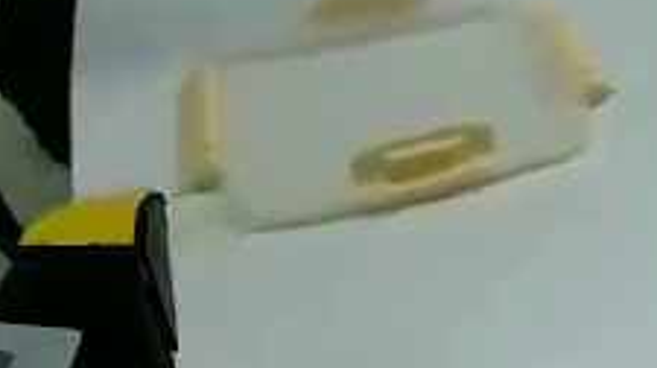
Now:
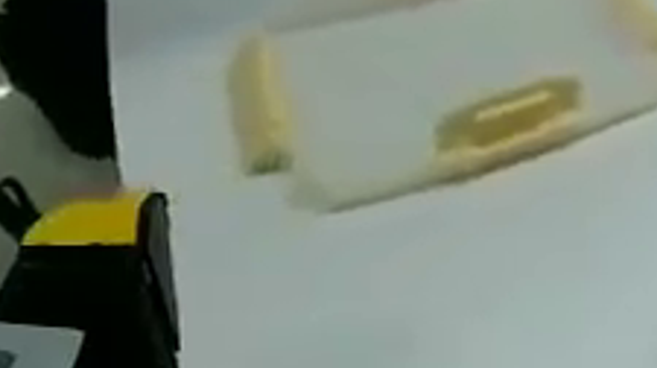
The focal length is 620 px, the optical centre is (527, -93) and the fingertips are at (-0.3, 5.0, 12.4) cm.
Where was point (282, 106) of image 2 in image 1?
[217, 131]
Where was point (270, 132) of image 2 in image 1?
[207, 155]
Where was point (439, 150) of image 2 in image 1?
[356, 184]
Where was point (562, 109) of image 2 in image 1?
[477, 153]
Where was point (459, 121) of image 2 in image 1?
[373, 159]
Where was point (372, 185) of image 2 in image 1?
[294, 211]
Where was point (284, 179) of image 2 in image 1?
[217, 199]
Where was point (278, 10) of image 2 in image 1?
[229, 41]
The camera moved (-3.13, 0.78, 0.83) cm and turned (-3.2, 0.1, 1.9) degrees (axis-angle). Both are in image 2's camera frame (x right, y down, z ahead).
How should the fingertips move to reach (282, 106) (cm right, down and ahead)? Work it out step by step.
Match in image 1: (217, 131)
Lens distortion: too large to triangulate
Depth ≈ 24.4 cm
Right of the camera ≈ -10.6 cm
Down from the camera ≈ 8.6 cm
Offset = (right, down, depth) - fingertips = (-10.6, 8.6, 24.4) - (-0.3, 5.0, 12.4) = (-10.3, 3.6, 12.0) cm
Is that point where the fingertips would close? no
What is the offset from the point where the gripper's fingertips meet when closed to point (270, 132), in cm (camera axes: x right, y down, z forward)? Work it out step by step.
Match in image 1: (207, 155)
Lens distortion: too large to triangulate
Depth ≈ 22.0 cm
Right of the camera ≈ -10.3 cm
Down from the camera ≈ 9.0 cm
Offset = (right, down, depth) - fingertips = (-10.3, 9.0, 22.0) - (-0.3, 5.0, 12.4) = (-10.0, 4.0, 9.6) cm
Is that point where the fingertips would close? no
